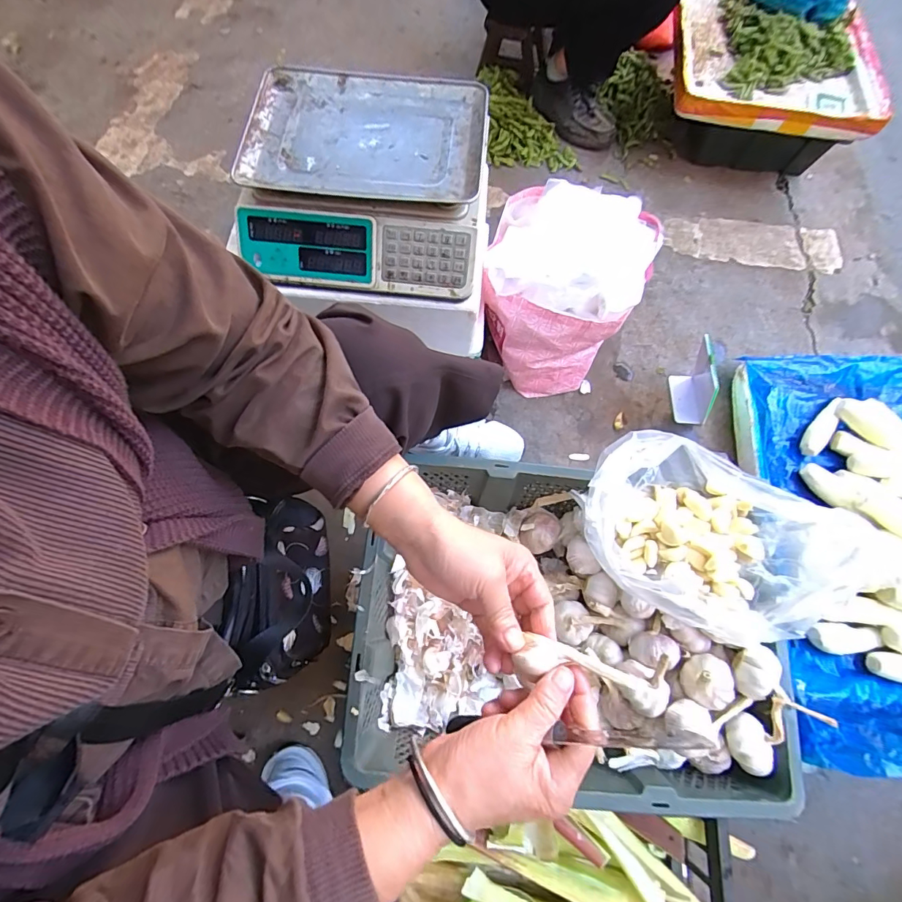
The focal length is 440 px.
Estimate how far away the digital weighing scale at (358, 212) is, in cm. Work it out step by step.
Opposite edges: (444, 78), (444, 353)
True size ≈ 40.7 cm
Size in the image = 353 - 78 = 275 px
Depth = focal length * true size / size in the image = 440 * 40.7 / 275 = 65.1 cm
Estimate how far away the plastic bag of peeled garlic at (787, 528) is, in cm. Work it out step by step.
Opposite edges: (607, 447), (892, 579)
True size ≈ 35.1 cm
Size in the image = sqrt((892 - 607)^2 + (579 - 447)^2) = 314 px
Depth = focal length * true size / size in the image = 440 * 35.1 / 314 = 49.2 cm
